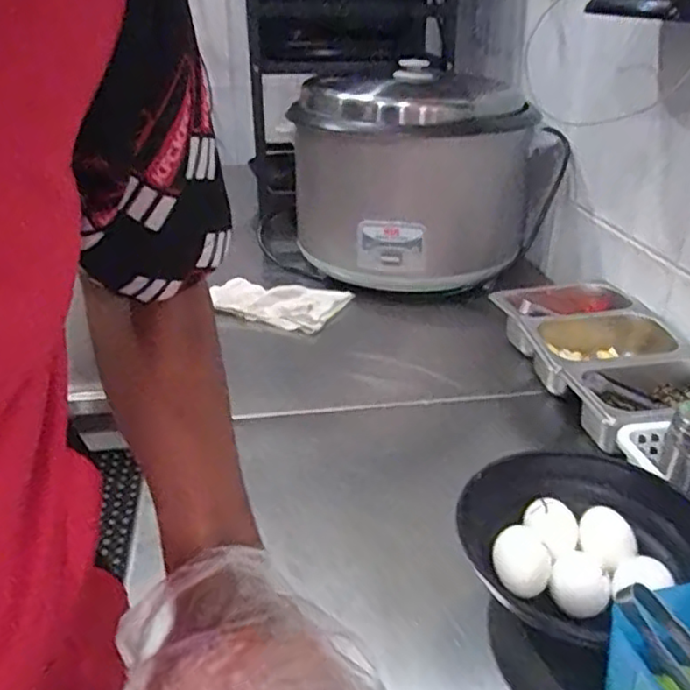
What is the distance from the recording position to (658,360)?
73.2 centimetres

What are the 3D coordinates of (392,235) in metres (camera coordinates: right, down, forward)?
(0.066, -0.153, 0.936)

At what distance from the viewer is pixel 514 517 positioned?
509 millimetres

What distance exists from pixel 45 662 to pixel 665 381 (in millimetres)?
632

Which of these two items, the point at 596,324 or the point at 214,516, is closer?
the point at 214,516

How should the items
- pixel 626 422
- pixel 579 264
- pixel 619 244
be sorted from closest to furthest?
pixel 626 422 → pixel 619 244 → pixel 579 264

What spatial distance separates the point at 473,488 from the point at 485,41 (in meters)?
1.037

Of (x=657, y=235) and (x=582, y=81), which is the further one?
(x=582, y=81)

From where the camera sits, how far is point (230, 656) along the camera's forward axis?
26.8 centimetres

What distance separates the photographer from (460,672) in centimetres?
46.2

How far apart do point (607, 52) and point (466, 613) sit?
72.0 cm

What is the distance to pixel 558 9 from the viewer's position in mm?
976

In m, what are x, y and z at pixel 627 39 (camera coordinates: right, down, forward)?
(0.338, -0.365, 0.806)

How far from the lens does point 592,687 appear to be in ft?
1.404

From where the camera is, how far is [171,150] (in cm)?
30.0

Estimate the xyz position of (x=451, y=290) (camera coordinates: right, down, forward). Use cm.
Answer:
(15.8, -8.1, 100.2)

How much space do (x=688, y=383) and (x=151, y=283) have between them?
0.580 m

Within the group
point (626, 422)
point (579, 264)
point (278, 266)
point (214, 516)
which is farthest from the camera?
point (278, 266)

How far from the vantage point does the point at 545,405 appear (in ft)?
2.472

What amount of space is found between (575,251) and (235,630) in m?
0.837

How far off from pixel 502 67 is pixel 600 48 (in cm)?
36.0

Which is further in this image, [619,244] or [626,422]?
[619,244]

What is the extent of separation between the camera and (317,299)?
95.6 cm
